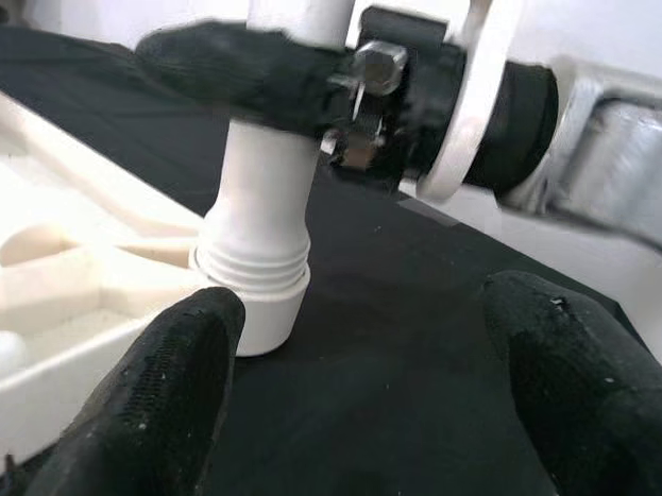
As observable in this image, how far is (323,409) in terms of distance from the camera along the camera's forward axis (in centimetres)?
18.5

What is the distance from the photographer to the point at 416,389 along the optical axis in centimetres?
20.9

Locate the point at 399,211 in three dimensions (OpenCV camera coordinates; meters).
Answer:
(0.066, -0.034, 0.413)

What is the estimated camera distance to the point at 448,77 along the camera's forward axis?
0.12 m

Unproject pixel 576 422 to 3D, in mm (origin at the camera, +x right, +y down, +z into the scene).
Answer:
(37, 26, 64)

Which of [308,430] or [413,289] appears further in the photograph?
[413,289]

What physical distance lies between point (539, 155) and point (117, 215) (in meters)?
0.22

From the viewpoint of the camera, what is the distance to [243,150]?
16.0 centimetres

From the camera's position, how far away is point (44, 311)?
17.0cm

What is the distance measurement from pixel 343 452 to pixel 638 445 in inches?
5.21

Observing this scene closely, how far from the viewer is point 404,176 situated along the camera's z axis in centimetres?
14.1

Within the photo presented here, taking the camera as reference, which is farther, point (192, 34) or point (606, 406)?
point (192, 34)

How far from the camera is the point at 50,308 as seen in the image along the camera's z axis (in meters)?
0.17

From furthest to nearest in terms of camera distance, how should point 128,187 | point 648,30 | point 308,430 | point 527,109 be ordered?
point 648,30, point 128,187, point 308,430, point 527,109

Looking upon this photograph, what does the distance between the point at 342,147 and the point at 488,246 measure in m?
0.30

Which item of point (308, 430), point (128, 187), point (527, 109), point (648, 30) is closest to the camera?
point (527, 109)

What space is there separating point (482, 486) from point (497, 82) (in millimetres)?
152

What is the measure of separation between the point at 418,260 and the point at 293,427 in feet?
0.63

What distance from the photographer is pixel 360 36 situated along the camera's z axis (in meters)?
0.13

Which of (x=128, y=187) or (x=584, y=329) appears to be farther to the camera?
(x=128, y=187)

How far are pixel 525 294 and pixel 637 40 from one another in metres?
0.35

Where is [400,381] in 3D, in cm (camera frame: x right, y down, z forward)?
(3.4, 6.6, 21.1)

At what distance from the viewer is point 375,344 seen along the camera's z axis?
0.23 metres
